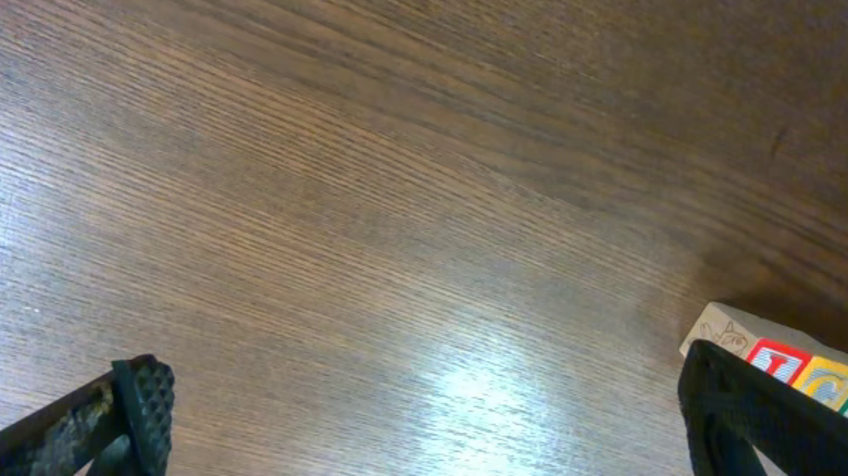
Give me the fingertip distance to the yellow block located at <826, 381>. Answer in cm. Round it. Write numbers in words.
twenty-two centimetres
